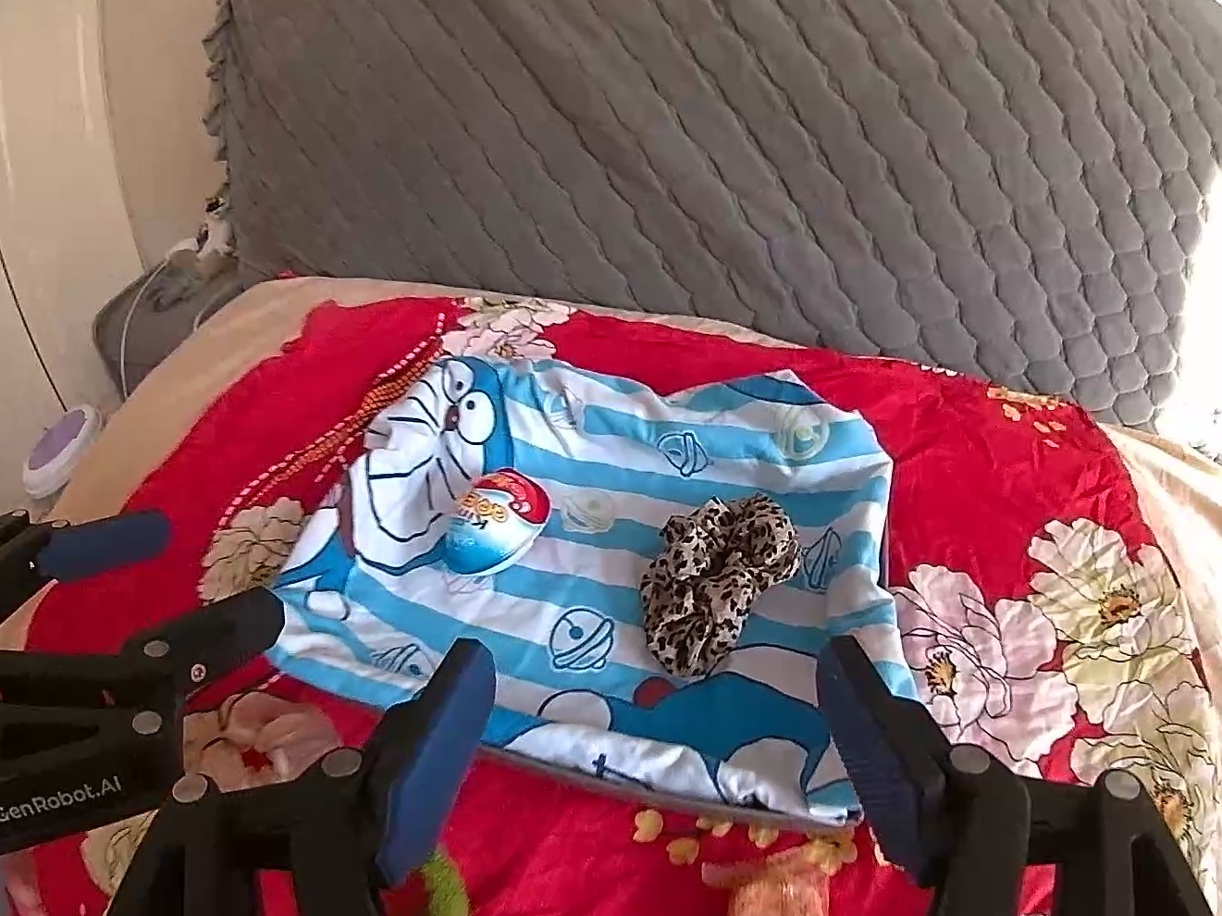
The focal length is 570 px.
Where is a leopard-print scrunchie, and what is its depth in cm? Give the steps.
Position in the image: (723, 553)
Edge pixels: (648, 649), (769, 499)
Size in pixels = sqrt((769 - 648)^2 + (649 - 499)^2) = 193 px
Actual size ≈ 10.3 cm
Depth = focal length * actual size / size in pixels = 570 * 10.3 / 193 = 30.4 cm
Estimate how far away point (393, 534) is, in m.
0.324
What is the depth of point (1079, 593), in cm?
28.8
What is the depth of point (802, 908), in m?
0.177
